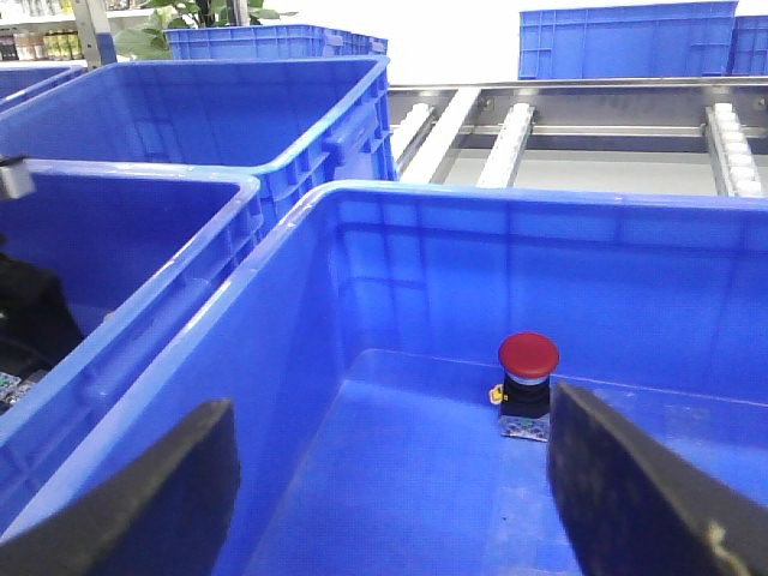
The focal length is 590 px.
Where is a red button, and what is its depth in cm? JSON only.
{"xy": [529, 354], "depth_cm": 37.5}
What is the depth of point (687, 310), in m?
0.383
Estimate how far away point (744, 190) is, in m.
0.633
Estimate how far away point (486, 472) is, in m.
0.394
